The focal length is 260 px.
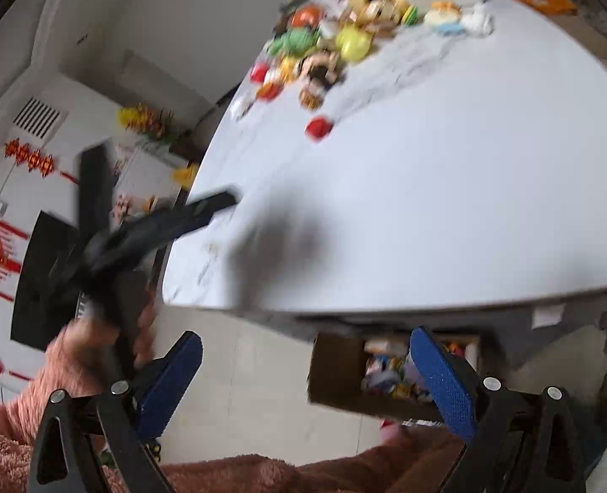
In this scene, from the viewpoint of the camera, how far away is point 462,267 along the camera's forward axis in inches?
6.13

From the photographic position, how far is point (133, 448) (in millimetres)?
39

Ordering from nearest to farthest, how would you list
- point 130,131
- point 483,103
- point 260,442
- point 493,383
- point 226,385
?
point 493,383 < point 483,103 < point 260,442 < point 226,385 < point 130,131

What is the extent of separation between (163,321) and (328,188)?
2.338 m

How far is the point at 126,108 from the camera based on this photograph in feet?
6.984

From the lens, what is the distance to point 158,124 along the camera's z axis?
7.724 ft

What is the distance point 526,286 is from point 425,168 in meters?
0.131

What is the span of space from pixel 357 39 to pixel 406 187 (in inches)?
11.66

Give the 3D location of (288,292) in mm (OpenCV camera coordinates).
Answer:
(-15, 44, 249)

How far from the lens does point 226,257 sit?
34.1cm

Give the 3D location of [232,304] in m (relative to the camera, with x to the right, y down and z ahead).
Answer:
(-0.085, 0.069, 0.296)

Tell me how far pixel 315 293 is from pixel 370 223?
0.078m

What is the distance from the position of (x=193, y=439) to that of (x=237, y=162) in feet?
5.912

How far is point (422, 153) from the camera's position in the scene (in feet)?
0.688

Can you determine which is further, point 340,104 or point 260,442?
point 260,442

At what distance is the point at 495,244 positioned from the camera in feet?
0.473

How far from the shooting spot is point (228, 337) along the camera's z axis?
1404mm

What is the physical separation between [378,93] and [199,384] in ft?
5.820

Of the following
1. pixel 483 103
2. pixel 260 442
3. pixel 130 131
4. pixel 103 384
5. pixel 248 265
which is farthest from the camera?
pixel 130 131

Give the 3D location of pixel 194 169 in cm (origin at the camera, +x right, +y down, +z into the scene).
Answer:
(-118.0, -85.0, 255.4)

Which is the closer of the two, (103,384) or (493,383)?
(493,383)

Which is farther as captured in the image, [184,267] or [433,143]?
[184,267]

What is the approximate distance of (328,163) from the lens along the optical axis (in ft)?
0.931
